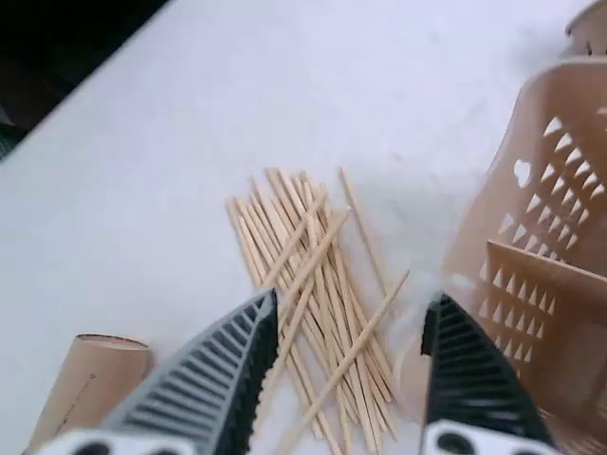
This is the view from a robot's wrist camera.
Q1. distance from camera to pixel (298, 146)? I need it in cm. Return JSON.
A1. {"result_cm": 32.6}

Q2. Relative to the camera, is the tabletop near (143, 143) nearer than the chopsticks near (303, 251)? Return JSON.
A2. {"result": false}

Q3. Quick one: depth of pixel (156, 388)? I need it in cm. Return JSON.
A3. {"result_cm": 8.9}

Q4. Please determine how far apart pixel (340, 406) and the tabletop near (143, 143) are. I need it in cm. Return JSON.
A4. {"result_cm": 26.4}

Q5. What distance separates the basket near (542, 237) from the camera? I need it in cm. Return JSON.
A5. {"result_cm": 23.1}

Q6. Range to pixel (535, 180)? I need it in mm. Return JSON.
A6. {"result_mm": 204}

